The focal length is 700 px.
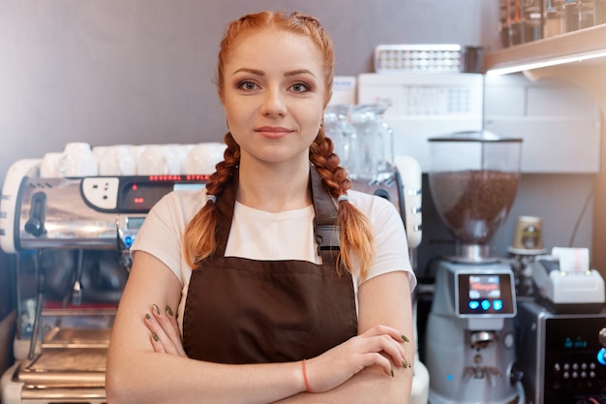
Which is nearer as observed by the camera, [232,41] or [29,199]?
[232,41]

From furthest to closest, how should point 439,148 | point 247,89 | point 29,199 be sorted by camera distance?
point 439,148
point 29,199
point 247,89

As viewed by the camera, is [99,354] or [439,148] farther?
[439,148]

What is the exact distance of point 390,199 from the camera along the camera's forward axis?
2.09 m

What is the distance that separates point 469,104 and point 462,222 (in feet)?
1.50

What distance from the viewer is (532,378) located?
7.61ft

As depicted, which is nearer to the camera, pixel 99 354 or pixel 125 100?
pixel 99 354

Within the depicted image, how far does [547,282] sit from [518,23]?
37.7 inches

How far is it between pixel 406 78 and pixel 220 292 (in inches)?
56.0

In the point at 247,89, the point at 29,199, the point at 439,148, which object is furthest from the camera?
the point at 439,148

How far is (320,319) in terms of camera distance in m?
1.51

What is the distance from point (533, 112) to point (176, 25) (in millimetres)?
1415

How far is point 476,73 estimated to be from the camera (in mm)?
2719

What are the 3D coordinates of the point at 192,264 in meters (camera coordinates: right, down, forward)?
(-0.25, 0.14, 1.55)

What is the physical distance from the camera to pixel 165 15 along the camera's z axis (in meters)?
2.73

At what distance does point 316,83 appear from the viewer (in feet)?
4.95

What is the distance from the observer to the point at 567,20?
2.11 metres

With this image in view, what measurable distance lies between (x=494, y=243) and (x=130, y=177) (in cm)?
151

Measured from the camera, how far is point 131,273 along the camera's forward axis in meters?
1.55

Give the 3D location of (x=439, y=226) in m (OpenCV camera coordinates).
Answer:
(0.56, 0.10, 2.87)

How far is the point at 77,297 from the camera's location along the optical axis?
2209 mm

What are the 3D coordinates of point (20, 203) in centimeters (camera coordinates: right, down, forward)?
(-84, 1, 208)

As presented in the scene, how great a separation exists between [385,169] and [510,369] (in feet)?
2.68
